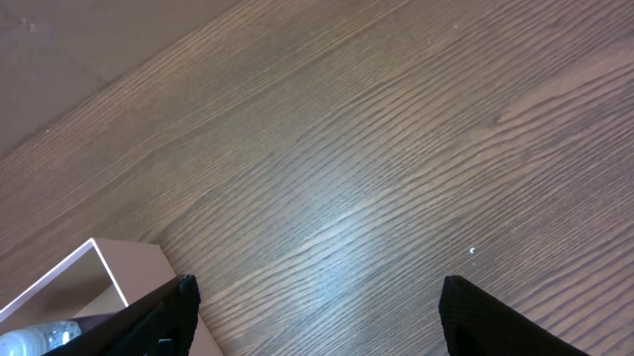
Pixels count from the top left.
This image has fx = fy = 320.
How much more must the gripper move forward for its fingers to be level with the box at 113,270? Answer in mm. Approximately 167 mm
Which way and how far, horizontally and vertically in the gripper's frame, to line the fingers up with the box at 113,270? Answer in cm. Left by 19 cm / down by 14 cm
